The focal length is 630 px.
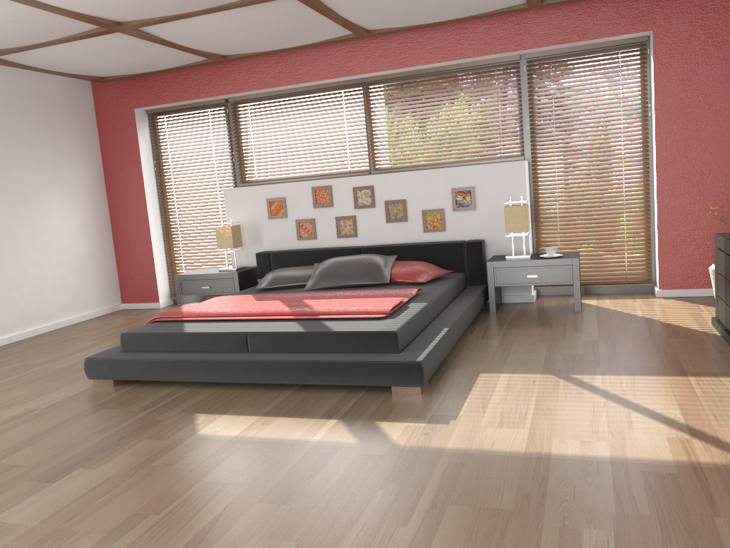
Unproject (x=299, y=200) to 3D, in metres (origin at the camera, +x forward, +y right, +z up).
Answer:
(5.98, -0.62, 0.70)

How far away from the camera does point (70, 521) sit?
2.26 meters

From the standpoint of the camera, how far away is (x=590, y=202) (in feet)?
17.7

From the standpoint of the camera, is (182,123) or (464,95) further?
(182,123)

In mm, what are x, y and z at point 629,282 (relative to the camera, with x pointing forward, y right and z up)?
(5400, 2262, -70)

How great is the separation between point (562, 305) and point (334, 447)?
3.08 meters

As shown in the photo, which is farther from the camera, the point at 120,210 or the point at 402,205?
the point at 120,210

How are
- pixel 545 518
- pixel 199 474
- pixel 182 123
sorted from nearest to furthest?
pixel 545 518 < pixel 199 474 < pixel 182 123

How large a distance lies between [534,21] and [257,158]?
2.89m

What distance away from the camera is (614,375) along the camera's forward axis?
3328 mm

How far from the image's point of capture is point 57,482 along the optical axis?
2.60 meters

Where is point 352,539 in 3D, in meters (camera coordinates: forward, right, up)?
(1.98, -0.04, -0.83)

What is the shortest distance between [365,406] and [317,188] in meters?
3.11

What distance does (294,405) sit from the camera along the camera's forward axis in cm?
329

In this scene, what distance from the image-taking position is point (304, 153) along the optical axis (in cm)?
620

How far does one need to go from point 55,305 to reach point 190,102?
7.89 feet

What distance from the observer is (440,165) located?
576 centimetres

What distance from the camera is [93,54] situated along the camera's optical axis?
5.08m

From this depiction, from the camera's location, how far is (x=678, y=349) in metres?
3.70

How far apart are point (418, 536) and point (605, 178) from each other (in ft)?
13.9

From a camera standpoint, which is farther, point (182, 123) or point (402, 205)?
point (182, 123)

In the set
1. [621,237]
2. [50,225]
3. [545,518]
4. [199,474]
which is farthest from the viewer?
[50,225]

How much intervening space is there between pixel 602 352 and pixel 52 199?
5.16 meters
